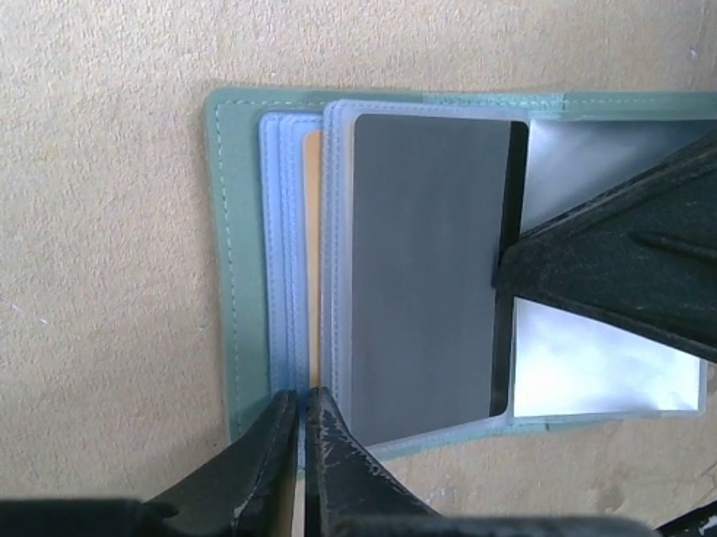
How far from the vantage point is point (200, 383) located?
0.144 m

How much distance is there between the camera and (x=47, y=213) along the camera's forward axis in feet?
0.410

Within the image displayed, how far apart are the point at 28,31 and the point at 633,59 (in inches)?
6.63

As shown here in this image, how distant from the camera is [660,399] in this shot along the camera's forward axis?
0.186m

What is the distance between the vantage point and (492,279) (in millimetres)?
163

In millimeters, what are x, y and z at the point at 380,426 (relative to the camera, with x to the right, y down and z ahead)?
(6, 43, 152)

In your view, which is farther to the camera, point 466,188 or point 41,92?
point 466,188

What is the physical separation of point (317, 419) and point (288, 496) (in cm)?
3.8

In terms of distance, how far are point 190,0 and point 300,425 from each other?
10.0 centimetres

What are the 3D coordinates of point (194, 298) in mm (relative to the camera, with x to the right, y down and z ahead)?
(-41, 8, 140)

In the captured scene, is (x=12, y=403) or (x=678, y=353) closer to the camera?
(x=12, y=403)

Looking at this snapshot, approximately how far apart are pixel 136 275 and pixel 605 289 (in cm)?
11.8

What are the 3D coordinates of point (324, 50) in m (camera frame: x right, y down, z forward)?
(-0.009, -0.054, 0.145)

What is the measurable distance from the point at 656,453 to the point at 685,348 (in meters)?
0.099

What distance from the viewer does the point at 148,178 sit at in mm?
132

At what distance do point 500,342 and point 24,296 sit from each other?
0.126 meters

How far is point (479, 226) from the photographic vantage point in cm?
15.7

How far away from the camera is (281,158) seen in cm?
13.5

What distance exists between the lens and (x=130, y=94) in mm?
128

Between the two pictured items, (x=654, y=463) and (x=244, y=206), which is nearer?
(x=244, y=206)

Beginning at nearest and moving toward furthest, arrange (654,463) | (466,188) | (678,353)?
(466,188), (678,353), (654,463)

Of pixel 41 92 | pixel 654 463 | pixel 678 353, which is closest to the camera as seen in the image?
pixel 41 92

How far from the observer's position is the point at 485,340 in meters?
0.165
